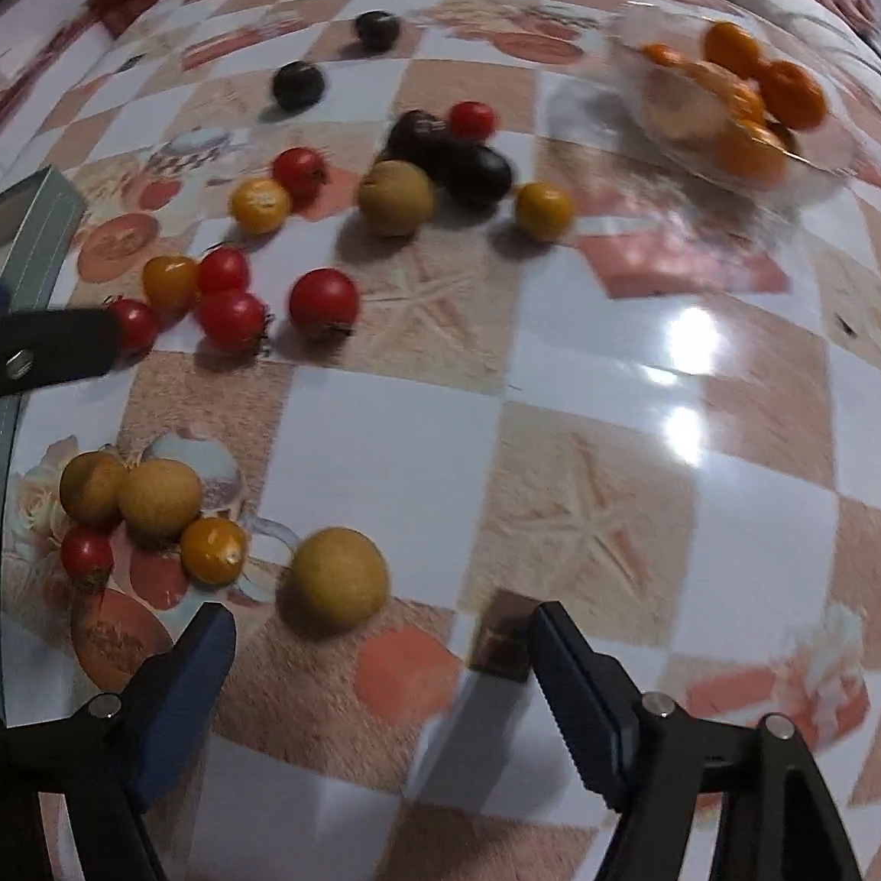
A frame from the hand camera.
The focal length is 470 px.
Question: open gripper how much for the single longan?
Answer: About 26mm.

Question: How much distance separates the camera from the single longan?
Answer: About 112mm.

